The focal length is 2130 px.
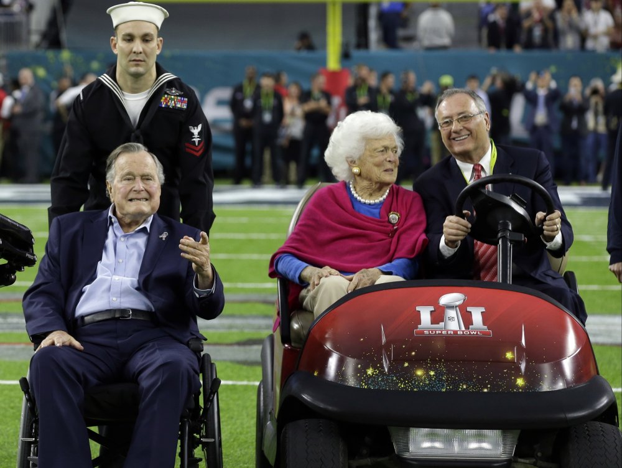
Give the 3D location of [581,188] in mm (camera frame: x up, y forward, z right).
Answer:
(774, 36000, 4578)

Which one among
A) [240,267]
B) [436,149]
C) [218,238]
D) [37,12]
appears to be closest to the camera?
[240,267]

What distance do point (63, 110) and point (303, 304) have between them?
94.0 feet

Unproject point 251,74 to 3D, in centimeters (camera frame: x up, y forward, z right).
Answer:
(264, 3531, -99)

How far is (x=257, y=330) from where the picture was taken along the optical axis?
1430cm

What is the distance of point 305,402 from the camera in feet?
21.3

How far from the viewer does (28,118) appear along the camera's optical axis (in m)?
37.1

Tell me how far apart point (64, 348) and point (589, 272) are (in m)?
12.6

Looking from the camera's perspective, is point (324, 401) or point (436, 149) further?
point (436, 149)

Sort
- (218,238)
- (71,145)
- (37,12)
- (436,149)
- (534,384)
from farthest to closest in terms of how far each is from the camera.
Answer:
1. (37,12)
2. (436,149)
3. (218,238)
4. (71,145)
5. (534,384)

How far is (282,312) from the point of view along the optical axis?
7.89 m

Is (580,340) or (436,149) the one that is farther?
(436,149)

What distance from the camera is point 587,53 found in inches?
1497

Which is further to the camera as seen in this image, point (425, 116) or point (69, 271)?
point (425, 116)

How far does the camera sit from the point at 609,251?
895cm

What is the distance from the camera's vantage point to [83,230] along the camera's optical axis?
26.5 feet

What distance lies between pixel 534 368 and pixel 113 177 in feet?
7.43

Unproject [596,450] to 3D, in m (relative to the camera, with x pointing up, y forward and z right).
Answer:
(-0.64, 6.30, 0.85)

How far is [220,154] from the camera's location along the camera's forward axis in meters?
39.1

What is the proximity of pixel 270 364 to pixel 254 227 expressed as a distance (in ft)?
54.7

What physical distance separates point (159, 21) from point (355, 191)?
4.44 feet

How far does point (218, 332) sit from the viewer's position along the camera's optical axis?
46.4 feet

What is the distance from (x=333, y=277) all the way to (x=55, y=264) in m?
1.04
